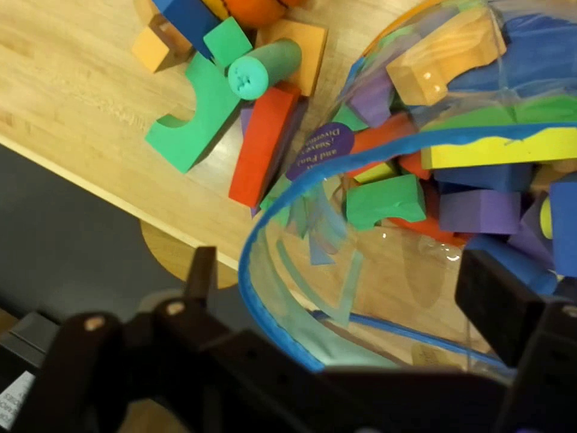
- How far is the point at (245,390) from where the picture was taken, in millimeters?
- 82 mm
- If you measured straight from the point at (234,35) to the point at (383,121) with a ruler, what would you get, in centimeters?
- 17.3 cm
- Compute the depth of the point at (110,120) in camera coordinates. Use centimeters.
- 63.5 cm
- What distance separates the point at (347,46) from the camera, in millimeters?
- 499 mm
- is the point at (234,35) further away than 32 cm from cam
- yep
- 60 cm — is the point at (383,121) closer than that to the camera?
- yep
